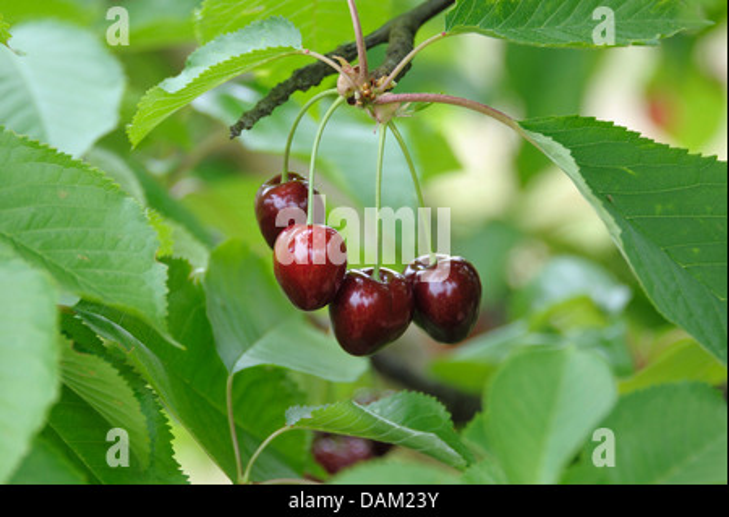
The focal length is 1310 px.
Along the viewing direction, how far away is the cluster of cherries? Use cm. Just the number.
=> 34.3
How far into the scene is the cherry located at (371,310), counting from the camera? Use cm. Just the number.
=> 33.8
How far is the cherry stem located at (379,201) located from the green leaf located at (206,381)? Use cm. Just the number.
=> 7.1
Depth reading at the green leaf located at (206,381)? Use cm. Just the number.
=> 37.0
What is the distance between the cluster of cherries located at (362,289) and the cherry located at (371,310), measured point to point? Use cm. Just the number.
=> 0.7
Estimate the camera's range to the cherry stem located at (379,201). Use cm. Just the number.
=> 36.0
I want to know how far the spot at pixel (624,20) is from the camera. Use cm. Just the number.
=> 33.6
